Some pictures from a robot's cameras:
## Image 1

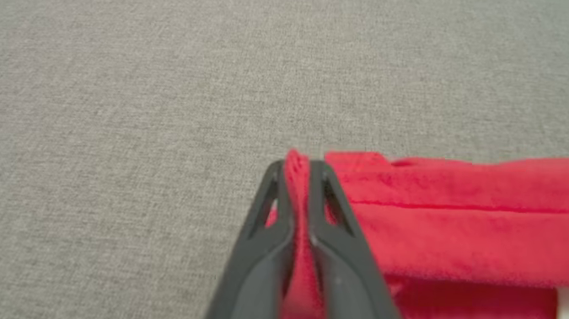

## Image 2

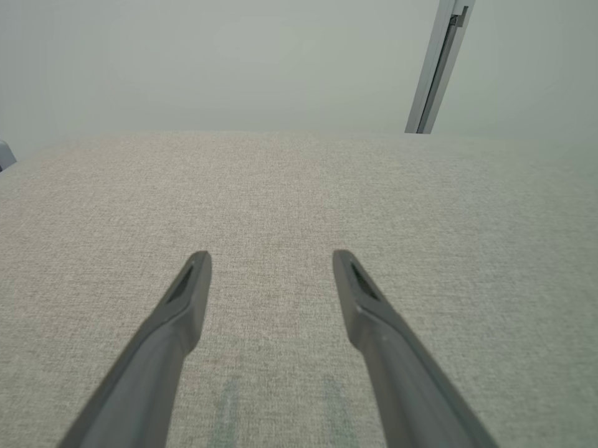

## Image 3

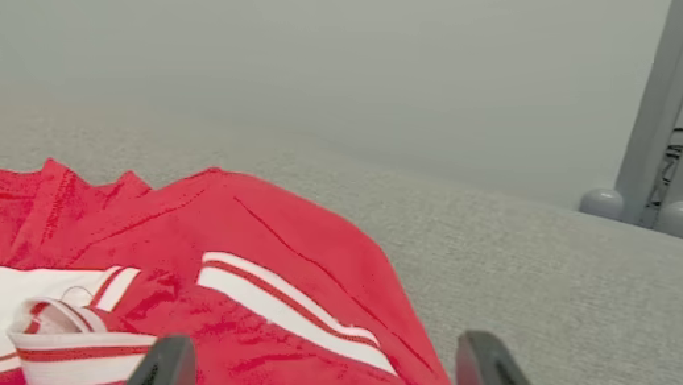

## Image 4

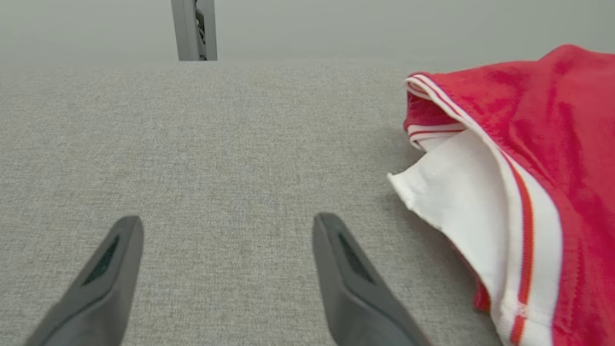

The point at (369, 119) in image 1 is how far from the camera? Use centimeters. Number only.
18.5
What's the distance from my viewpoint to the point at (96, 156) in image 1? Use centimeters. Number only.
17.7
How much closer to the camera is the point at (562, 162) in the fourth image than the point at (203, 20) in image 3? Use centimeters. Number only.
47.9
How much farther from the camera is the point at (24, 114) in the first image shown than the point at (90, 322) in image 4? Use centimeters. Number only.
12.5
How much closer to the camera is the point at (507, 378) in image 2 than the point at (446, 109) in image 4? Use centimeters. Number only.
6.3
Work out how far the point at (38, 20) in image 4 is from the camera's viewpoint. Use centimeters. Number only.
55.3
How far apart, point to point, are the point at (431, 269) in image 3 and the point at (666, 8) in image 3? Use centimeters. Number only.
34.1
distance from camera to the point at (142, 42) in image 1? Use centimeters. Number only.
23.3
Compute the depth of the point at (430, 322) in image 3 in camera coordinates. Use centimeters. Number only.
27.4
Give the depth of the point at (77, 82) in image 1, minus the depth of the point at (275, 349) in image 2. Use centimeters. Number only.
5.0
